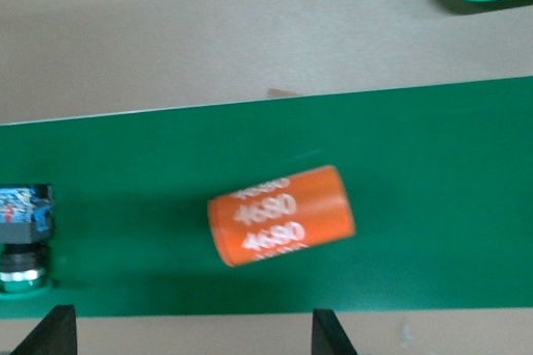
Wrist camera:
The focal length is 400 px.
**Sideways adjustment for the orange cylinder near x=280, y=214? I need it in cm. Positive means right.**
+4.1

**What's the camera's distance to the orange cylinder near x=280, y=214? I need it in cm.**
21.1

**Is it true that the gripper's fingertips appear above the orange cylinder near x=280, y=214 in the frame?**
no

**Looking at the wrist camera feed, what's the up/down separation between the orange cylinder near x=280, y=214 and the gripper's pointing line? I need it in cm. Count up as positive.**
+3.2

